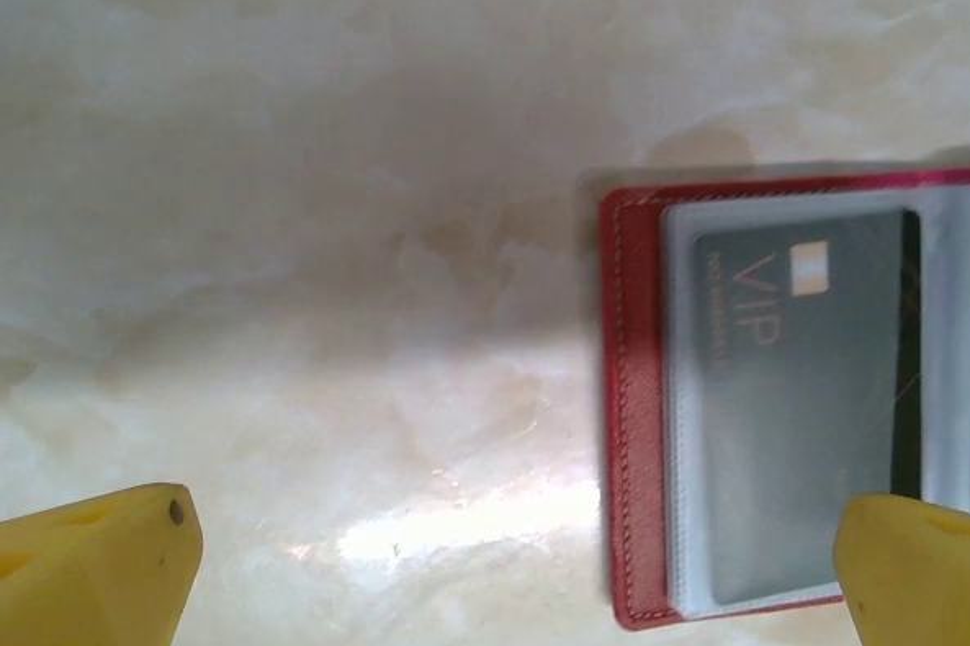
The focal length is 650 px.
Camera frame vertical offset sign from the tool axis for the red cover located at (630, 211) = up
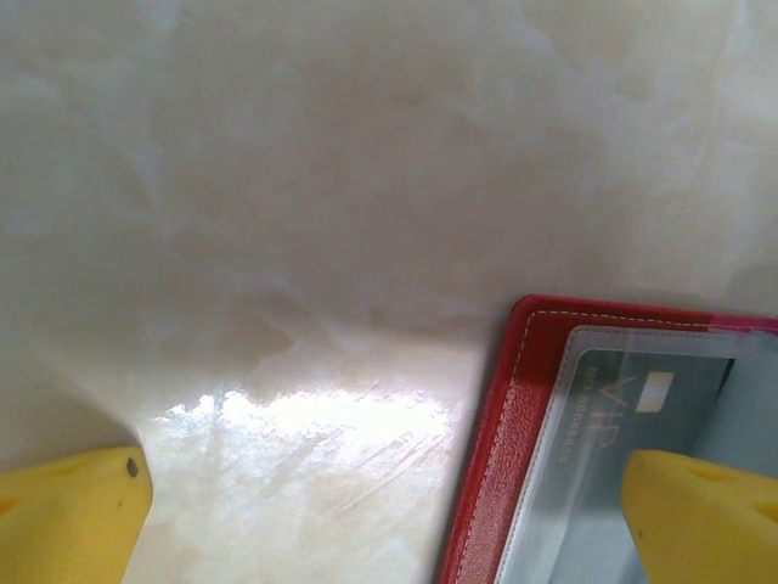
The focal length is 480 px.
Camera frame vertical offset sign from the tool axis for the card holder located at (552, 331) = up
